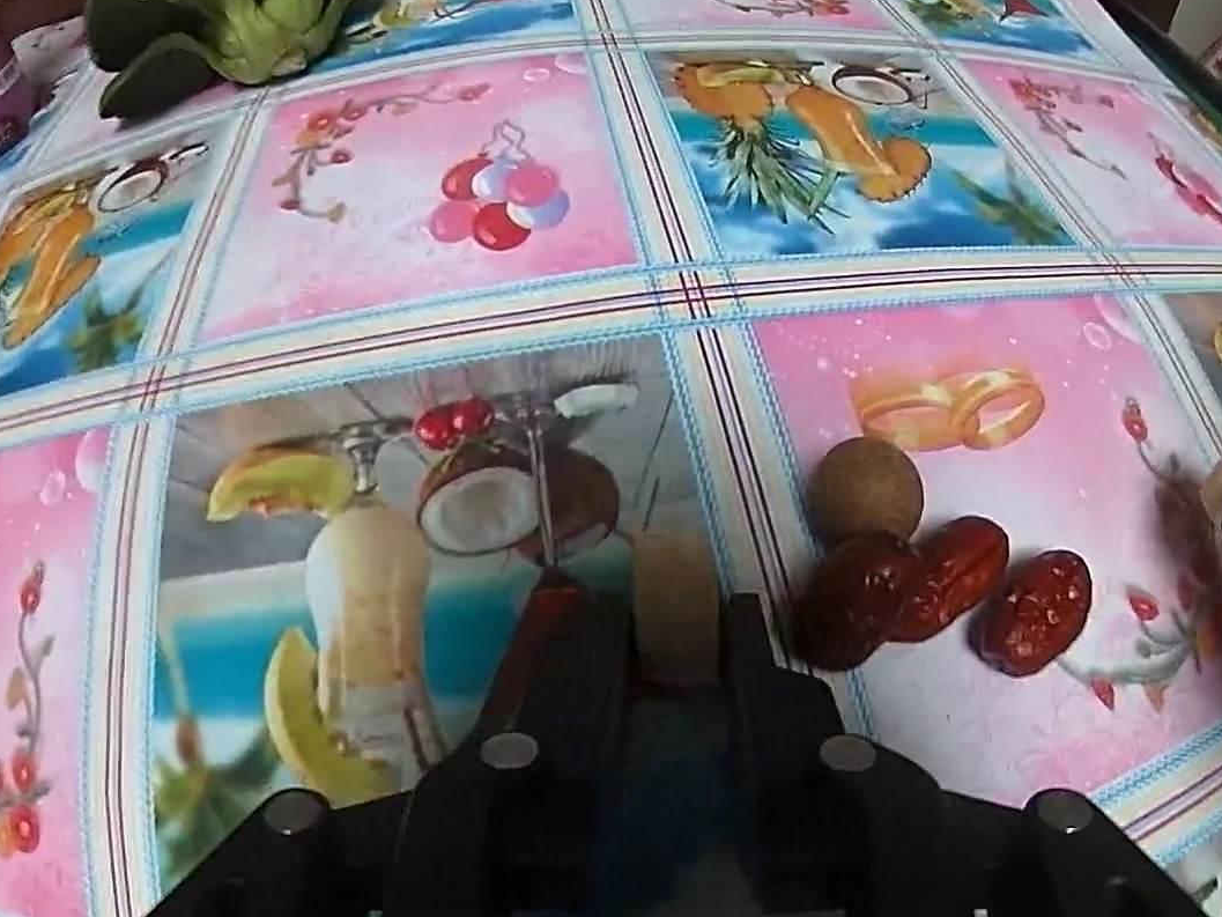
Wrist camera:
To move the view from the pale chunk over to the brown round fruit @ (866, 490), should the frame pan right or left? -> Right.
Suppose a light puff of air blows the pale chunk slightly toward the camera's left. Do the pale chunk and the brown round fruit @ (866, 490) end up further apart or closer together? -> Further apart.
